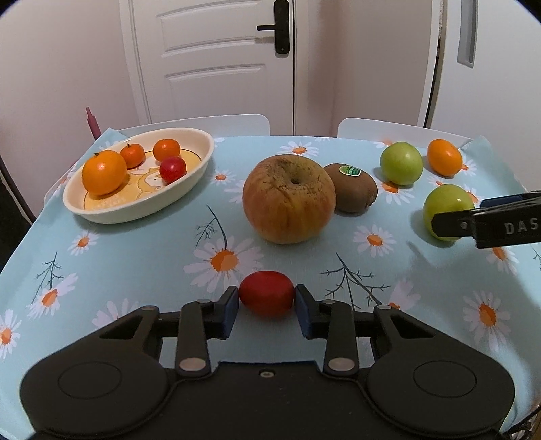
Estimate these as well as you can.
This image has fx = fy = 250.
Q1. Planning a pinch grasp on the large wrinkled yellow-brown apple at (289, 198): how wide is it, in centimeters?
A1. 6.9 cm

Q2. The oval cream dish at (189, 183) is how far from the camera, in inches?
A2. 9.4 in

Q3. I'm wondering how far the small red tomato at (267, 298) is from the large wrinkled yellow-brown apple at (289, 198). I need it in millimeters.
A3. 67 mm

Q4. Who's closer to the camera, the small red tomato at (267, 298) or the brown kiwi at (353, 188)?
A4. The small red tomato

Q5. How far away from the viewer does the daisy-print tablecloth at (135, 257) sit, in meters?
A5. 0.202 m

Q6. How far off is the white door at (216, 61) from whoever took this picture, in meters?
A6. 0.960 m

